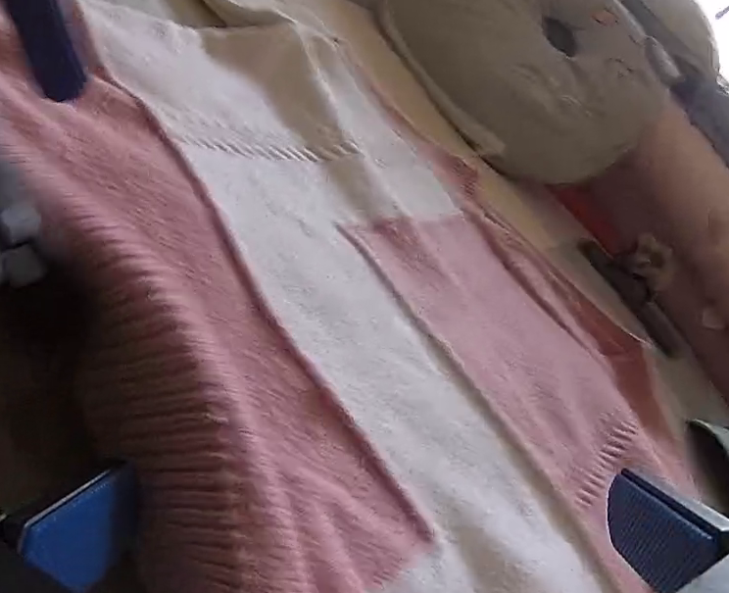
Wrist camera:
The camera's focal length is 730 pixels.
(1) Say the depth of point (497,508). Answer in centimeters. Return JSON.
Solution: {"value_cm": 28.3}
(2) Is point (479,157) less than 130 centimeters out from the lens? Return JSON.
Solution: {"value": true}
(3) Which of point (648,454) and point (376,248) is the camera farther from? Return JSON.
Solution: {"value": "point (648,454)"}
(4) What is the direct line distance between point (662,203) and point (648,454), in centimeters? Return JSON.
Solution: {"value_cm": 50.6}
(5) From the camera's viewpoint, is point (279,24) closer in than point (662,203)? Return JSON.
Solution: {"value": true}
(6) Estimate the distance between the camera and point (206,362). Answer in centimeters. Return JSON.
Solution: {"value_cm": 16.0}
(7) I'd like to know the distance between point (279,24) and point (206,362). Answer in centimeters. Return JSON.
Solution: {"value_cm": 31.1}
